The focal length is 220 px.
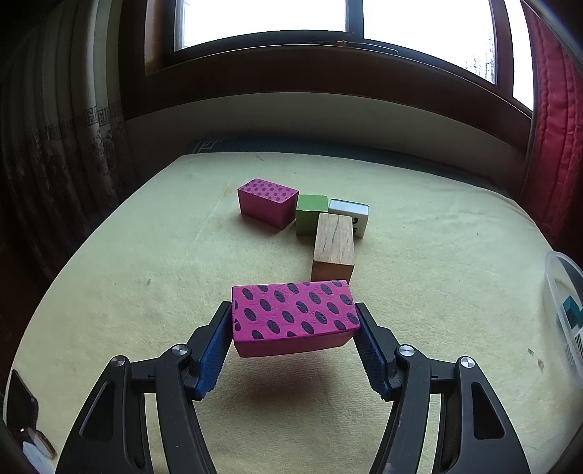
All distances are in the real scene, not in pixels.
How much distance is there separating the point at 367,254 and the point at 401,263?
34mm

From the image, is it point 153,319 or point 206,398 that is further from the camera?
point 153,319

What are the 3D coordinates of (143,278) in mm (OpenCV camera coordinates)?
(-135, 29, 170)

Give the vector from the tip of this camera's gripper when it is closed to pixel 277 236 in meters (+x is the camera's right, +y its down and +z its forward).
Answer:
(-0.013, -0.045, 0.083)

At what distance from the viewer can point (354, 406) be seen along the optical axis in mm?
101

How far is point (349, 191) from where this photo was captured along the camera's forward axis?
0.914 ft

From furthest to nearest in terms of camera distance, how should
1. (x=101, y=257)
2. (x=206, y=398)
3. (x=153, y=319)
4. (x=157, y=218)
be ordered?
(x=157, y=218), (x=101, y=257), (x=153, y=319), (x=206, y=398)

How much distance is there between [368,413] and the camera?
0.317ft

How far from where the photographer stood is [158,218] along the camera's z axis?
0.241 m

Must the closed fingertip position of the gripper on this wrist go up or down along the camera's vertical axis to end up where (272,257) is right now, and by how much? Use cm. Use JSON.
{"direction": "up", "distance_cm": 2.6}

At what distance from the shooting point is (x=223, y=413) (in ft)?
0.321

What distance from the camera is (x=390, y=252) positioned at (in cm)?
19.6

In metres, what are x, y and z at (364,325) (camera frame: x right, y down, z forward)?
(0.033, 0.036, 0.093)

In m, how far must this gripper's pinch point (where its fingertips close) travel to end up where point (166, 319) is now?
0.096

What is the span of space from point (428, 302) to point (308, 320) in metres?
0.119

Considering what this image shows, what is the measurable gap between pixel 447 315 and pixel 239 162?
0.360m

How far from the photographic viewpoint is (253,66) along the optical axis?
1.150 feet

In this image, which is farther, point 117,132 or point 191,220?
point 117,132

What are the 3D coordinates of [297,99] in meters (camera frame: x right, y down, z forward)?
(0.012, -0.306, 0.393)

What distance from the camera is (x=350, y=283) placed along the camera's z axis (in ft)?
0.560

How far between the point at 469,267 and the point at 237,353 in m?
0.231

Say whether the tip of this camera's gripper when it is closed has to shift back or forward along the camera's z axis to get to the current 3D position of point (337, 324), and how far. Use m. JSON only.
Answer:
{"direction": "back", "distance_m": 0.035}

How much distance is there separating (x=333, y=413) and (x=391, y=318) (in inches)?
3.10

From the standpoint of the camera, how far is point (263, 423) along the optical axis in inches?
3.74

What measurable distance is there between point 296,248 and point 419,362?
0.486ft

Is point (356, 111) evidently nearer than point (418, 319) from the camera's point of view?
No

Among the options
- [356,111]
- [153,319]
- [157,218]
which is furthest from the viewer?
[356,111]
